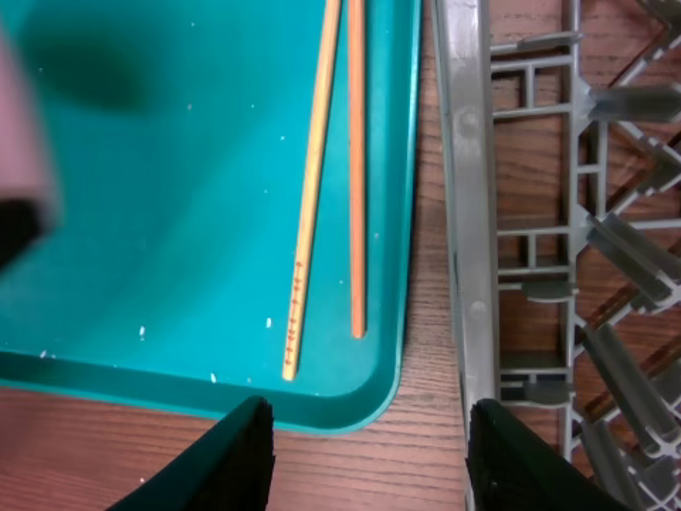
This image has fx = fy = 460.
Estimate the left/right move needed to align the gripper with the teal tray at (135,312).
5.6 inches to the left
How far forward is the teal tray at (135,312), measured from the fingertips along where the gripper points?
6.5 inches
